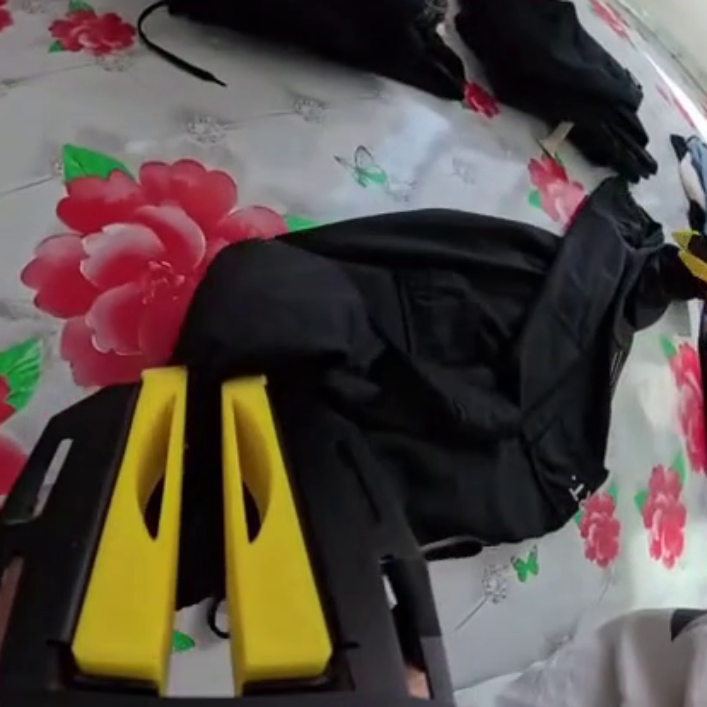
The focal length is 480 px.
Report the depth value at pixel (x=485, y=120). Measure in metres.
about 0.551 m
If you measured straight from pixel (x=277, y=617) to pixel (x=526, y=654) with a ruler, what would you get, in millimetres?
about 390 mm
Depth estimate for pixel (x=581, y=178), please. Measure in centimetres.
about 62.9 cm
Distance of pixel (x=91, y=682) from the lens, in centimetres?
about 5.1 cm
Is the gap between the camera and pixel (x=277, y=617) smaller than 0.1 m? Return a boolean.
true
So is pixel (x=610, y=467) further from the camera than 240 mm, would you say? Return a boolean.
true
